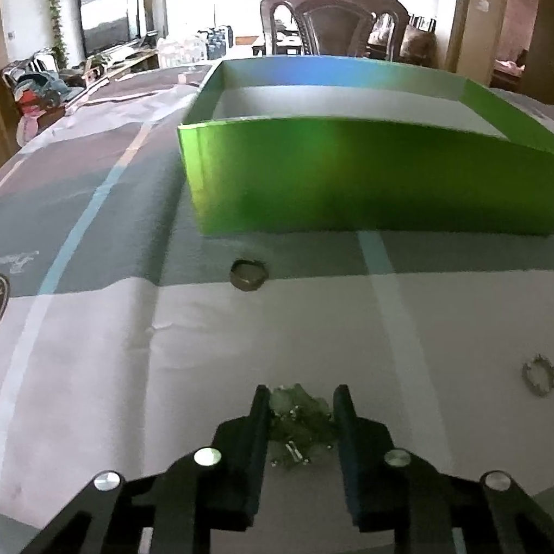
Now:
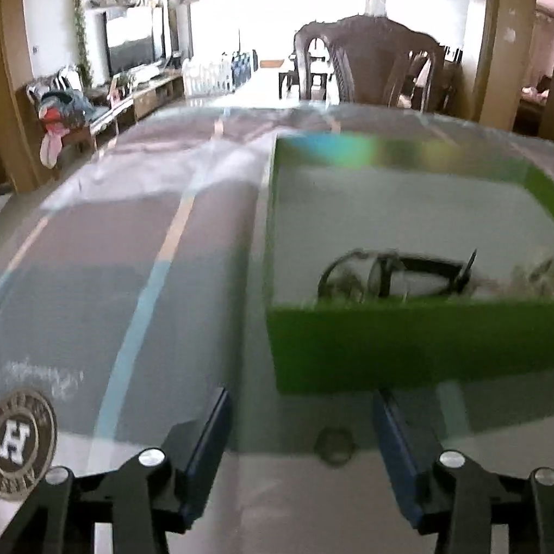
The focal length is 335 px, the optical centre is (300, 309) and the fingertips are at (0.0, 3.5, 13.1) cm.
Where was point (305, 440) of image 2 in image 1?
[220, 271]
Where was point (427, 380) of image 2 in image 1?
[348, 227]
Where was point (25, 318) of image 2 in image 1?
out of view
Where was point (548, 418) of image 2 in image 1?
[484, 272]
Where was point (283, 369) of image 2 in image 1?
[202, 206]
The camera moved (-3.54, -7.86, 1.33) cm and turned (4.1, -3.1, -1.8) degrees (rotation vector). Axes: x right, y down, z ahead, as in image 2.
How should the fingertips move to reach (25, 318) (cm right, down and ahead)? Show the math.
In image 1: out of view, so can't triangulate
Depth ≈ 21.9 cm
Right of the camera ≈ -24.0 cm
Down from the camera ≈ 0.8 cm
Offset = (right, down, depth) − fingertips = (-24.0, 0.8, 21.9) − (0.0, 3.5, 13.1) = (-24.0, -2.7, 8.8) cm
Would closing now pinch that exact spot? no
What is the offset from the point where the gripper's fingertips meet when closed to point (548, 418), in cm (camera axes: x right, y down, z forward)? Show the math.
In image 1: (484, 272)
Lens distortion: too large to triangulate
Depth ≈ 16.7 cm
Right of the camera ≈ 16.4 cm
Down from the camera ≈ 7.2 cm
Offset = (right, down, depth) − fingertips = (16.4, 7.2, 16.7) − (0.0, 3.5, 13.1) = (16.4, 3.7, 3.6) cm
Would closing now pinch that exact spot? no
